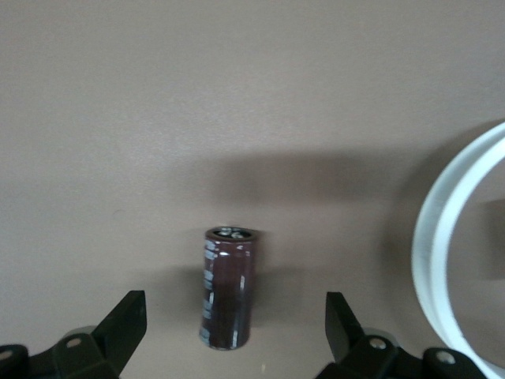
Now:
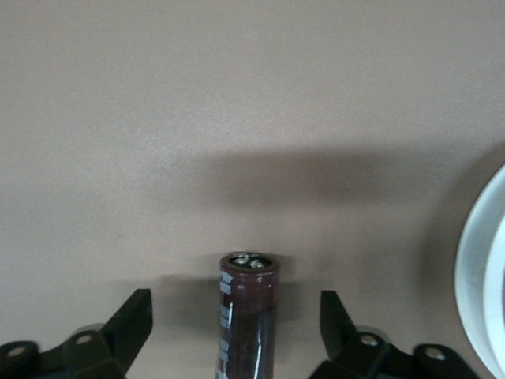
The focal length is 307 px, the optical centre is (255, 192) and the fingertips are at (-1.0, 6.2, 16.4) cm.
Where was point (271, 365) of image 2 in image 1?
[248, 326]
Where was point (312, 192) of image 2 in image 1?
[294, 190]
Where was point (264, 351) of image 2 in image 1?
[242, 312]
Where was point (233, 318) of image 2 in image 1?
[214, 282]
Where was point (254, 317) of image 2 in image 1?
[233, 281]
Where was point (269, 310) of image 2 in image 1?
[247, 276]
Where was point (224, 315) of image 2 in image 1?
[207, 278]
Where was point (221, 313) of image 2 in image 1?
[204, 277]
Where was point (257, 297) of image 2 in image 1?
[237, 263]
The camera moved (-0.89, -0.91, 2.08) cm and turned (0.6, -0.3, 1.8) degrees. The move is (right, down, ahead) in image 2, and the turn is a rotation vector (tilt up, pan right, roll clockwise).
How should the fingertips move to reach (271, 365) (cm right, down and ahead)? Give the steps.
Same point in image 1: (248, 326)
Lens distortion: small
Without the rotation = (248, 326) rotated by (-0.6, 0.3, -1.8) degrees = (254, 330)
Disparity in y = 330 - 365 = -35 px
Pixels from centre = 330 - 192 = 138 px
Depth = (focal length × move down - pixels from centre × move ahead) / disparity = (307 × (-0.91) - 138 × 2.08) / (-35) = (-279.37 - 287.04) / (-35) = -566.41 / (-35) = 16.2 cm
Right of the camera = (x - centre x) × depth / focal length = (271 - 255) × 16.2 / 307 = 0.8 cm
Down from the camera = (y - centre y) × depth / focal length = (365 - 192) × 16.2 / 307 = 9.1 cm
Offset = (right, down, depth) - fingertips = (0.8, 9.1, 16.2) - (-1.0, 6.2, 16.4) = (1.8, 2.9, -0.2) cm
If I closed now, would that point be between the fingertips? no
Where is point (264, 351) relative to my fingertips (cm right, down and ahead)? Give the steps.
Same point in image 1: (242, 312)
Lens distortion: small
Without the rotation = (242, 312) rotated by (-0.6, 0.3, -1.8) degrees = (247, 316)
Disparity in y = 316 - 351 = -35 px
Pixels from centre = 316 - 192 = 124 px
Depth = (focal length × move down - pixels from centre × move ahead) / disparity = (307 × (-0.91) - 124 × 2.08) / (-35) = (-279.37 - 257.92) / (-35) = -537.29 / (-35) = 15.4 cm
Right of the camera = (x - centre x) × depth / focal length = (264 - 255) × 15.4 / 307 = 0.5 cm
Down from the camera = (y - centre y) × depth / focal length = (351 - 192) × 15.4 / 307 = 8.0 cm
Offset = (right, down, depth) - fingertips = (0.5, 8.0, 15.4) - (-1.0, 6.2, 16.4) = (1.5, 1.8, -1.0) cm
If I closed now, would that point be between the fingertips? maybe
